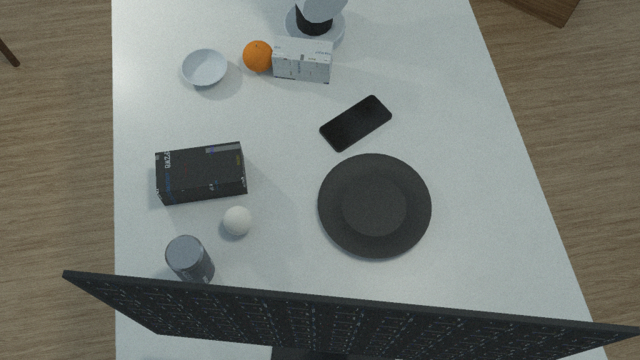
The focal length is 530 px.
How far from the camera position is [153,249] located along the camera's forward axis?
1.03 m

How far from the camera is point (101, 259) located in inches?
66.18

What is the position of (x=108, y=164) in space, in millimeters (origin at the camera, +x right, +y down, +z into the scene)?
(-728, -53, 1824)

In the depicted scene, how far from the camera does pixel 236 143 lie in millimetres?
1064

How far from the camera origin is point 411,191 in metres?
1.08

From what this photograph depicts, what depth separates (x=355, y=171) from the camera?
3.605 ft

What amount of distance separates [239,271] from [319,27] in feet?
1.87

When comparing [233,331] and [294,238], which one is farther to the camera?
[294,238]

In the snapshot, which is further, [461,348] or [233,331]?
[233,331]

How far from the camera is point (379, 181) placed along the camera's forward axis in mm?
1095

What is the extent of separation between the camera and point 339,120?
115.3 centimetres

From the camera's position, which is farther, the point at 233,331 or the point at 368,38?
the point at 368,38

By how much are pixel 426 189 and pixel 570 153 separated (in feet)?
3.35

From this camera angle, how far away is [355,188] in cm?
108.8

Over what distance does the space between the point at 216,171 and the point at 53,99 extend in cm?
121.5

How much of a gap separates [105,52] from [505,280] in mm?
1694

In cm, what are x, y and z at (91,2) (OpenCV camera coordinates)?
(-92.1, -71.4, 213.5)
